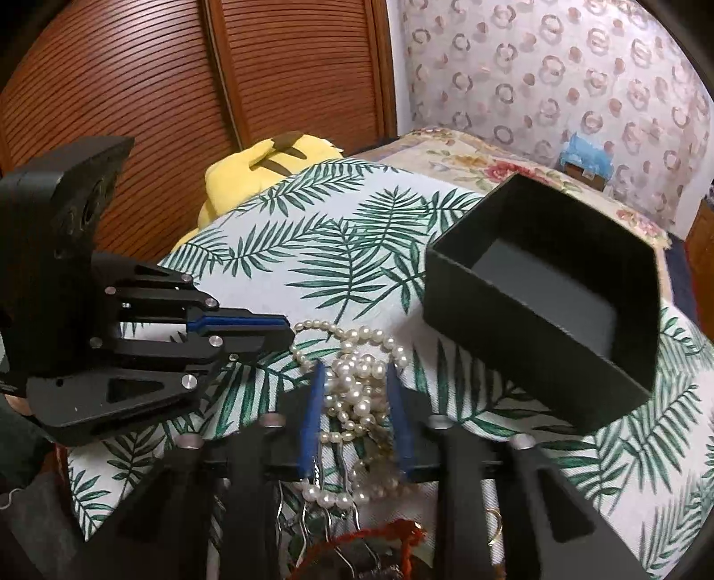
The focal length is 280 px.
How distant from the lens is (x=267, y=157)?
0.56m

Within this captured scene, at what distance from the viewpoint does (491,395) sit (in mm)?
127

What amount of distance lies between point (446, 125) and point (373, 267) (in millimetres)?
2097

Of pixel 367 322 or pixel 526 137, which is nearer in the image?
pixel 367 322

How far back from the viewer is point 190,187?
0.66 metres

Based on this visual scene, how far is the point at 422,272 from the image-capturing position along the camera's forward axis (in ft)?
0.62

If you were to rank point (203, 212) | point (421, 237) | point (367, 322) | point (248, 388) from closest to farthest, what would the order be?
point (248, 388), point (367, 322), point (421, 237), point (203, 212)

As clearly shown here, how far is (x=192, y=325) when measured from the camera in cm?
12.5

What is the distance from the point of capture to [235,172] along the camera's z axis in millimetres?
497

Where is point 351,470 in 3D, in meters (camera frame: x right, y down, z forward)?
(-0.002, 0.081, 0.113)

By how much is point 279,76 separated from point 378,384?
94.8 centimetres

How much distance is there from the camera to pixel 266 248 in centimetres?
23.4

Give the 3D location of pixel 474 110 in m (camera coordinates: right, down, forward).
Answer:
(0.843, -1.348, 1.467)

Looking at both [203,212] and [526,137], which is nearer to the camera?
[203,212]

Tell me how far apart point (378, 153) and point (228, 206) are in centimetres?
70.1

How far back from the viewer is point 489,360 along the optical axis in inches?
5.27

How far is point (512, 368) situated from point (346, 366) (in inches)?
3.45
